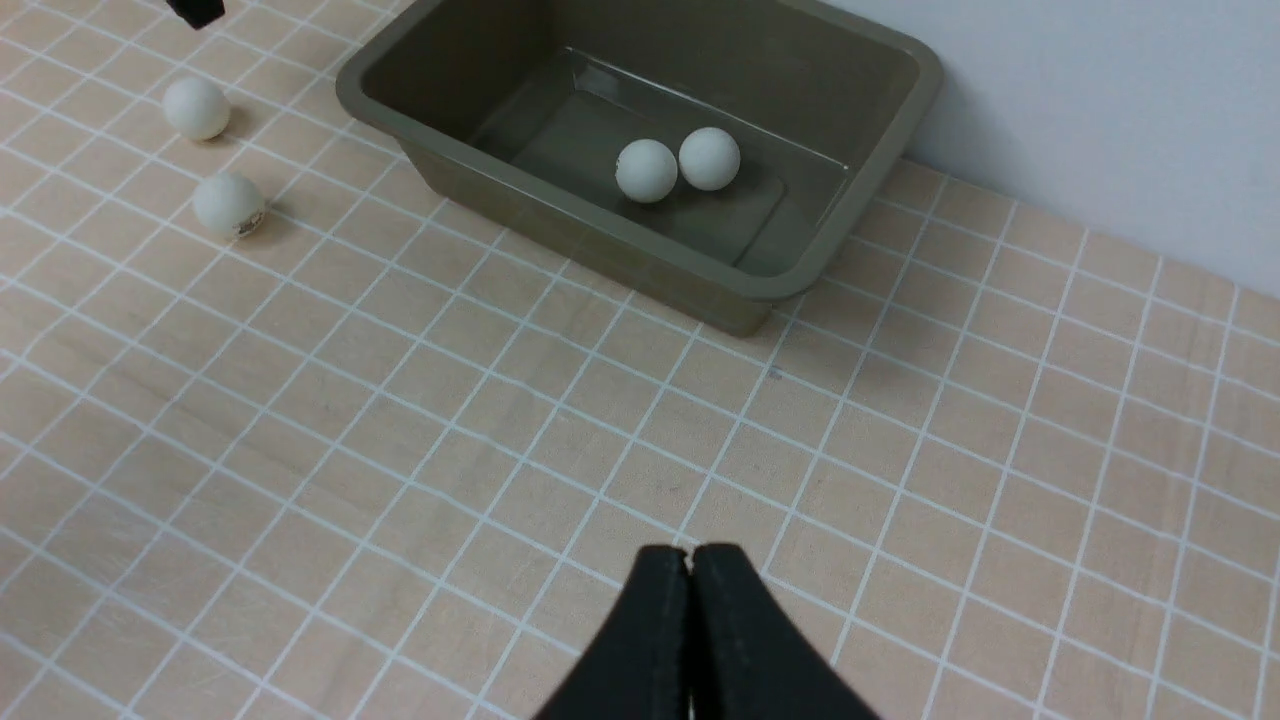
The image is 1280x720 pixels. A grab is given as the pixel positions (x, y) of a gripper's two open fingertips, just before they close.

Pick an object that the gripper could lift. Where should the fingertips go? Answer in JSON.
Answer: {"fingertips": [[185, 219], [283, 223]]}

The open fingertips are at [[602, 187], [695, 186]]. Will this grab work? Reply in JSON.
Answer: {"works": false, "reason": "blocked"}

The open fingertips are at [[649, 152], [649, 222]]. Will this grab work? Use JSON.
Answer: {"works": true}

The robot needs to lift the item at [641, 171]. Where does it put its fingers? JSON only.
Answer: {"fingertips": [[605, 172], [688, 203]]}

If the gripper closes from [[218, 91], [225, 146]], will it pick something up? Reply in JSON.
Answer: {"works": true}

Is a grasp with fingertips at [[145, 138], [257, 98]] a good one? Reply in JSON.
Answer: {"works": true}

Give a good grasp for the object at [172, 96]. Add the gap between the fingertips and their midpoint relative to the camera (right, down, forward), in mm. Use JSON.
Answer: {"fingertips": [[150, 131], [256, 114]], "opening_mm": 68, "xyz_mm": [-305, -170, 611]}

